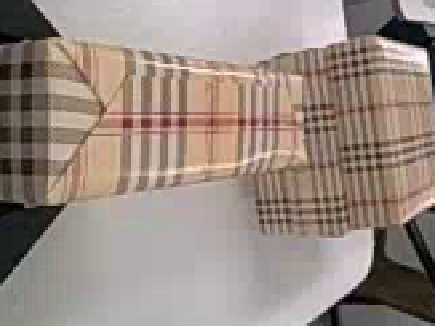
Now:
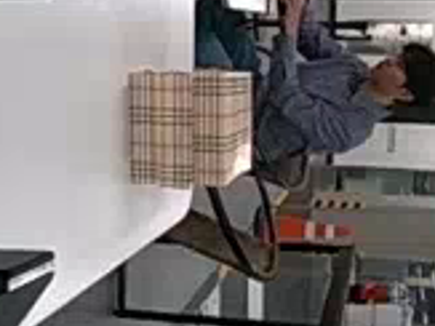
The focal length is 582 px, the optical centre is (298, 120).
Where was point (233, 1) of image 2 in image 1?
[408, 12]
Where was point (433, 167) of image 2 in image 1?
out of view
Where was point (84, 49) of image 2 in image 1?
[141, 25]
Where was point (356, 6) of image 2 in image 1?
out of view
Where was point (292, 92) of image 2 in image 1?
out of view
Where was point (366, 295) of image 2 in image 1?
out of view
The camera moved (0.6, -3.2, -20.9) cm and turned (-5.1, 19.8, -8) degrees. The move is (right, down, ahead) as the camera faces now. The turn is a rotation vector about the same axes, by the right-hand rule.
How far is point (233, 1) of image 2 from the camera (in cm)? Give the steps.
In image 1: (408, 12)
Lens distortion: small
Corrected for the turn = (408, 12) rotated by (5.1, -19.8, 8) degrees = (223, -39)
Disparity in y = -39 − 1 = -40 px
Pixels from centre = -39 − 120 = -159 px
Depth = (focal length × move down − pixels from centre × move ahead) / disparity = (582 × (-3.2) − (-159) × (-20.9)) / (-40) = (-1862.4 − 3323.1) / (-40) = -5185.5 / (-40) = 129.6 cm
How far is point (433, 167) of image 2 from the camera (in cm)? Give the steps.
In image 1: out of view, so can't triangulate
Depth ≈ 887.8 cm
